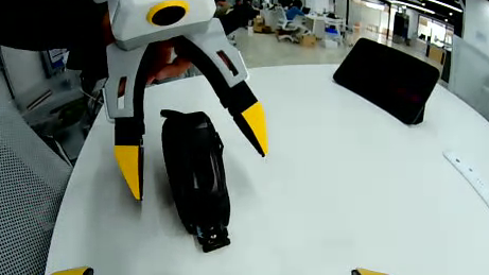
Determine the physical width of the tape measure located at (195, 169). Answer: About 4.8 centimetres.
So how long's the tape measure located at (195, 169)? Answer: About 12.0 centimetres.
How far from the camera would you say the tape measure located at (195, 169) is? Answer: About 17.7 centimetres.
